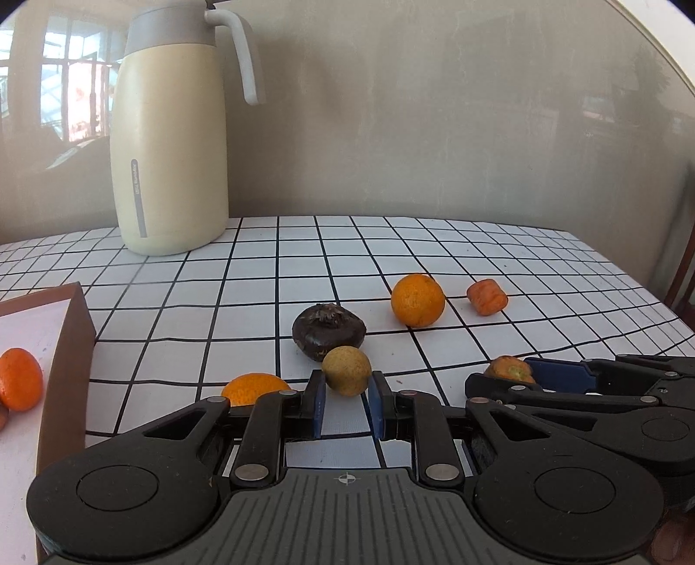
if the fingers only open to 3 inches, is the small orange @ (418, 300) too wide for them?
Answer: nope
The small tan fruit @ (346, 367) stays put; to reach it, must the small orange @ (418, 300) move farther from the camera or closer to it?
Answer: closer
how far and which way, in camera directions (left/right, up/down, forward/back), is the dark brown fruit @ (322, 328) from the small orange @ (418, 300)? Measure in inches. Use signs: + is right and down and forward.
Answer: [-2.5, 0.6, -1.1]
